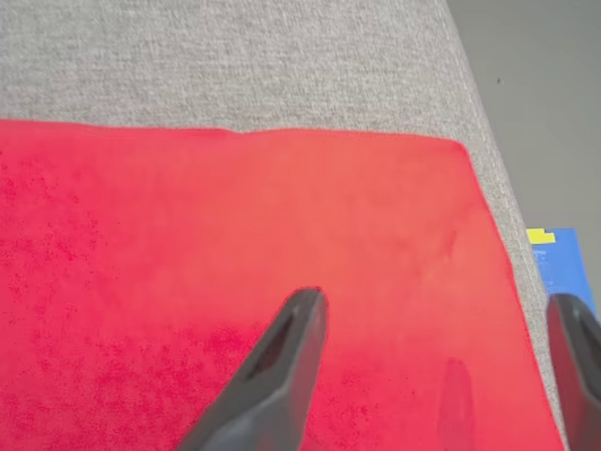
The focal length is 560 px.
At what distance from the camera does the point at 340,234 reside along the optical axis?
19.0 cm

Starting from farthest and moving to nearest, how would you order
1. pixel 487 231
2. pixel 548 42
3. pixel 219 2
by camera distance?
pixel 548 42
pixel 219 2
pixel 487 231

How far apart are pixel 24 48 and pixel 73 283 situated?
80 mm

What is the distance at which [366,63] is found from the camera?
227 millimetres

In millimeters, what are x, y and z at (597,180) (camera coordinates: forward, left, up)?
(671, -385, 60)

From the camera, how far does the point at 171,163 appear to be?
0.622 feet

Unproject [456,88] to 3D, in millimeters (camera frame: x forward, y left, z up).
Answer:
(234, -67, 59)

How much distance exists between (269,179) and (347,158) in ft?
0.095

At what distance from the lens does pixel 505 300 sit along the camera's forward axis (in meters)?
0.187

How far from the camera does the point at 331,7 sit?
23.4 cm

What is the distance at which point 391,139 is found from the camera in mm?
206

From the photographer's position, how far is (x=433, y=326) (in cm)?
17.9

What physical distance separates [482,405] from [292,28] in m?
0.158

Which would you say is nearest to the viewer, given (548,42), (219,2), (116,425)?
(116,425)

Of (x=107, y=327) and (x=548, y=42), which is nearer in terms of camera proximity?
(x=107, y=327)

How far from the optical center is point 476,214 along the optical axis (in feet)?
0.646

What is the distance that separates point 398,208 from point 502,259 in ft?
0.140

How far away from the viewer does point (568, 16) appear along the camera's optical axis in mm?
771

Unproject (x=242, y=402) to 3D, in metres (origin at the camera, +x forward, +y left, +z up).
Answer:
(0.083, 0.008, -0.026)

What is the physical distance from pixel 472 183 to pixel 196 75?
0.106 m

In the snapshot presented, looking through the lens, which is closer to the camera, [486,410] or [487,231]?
[486,410]

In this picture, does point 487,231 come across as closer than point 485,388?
No
